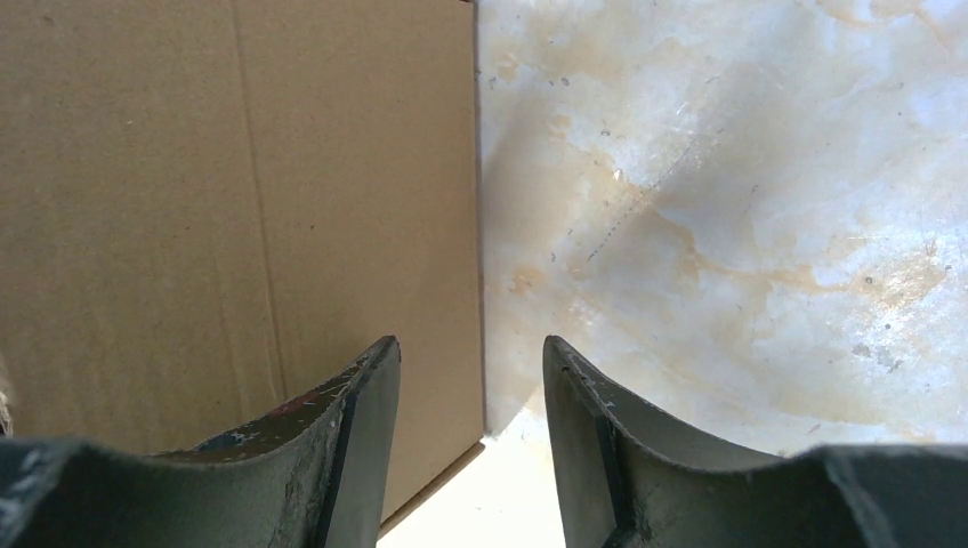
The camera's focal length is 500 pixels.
fingertips—the cardboard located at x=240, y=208 distance?
a) 7.3 centimetres
b) 15.4 centimetres
c) 3.5 centimetres
d) 1.6 centimetres
=> a
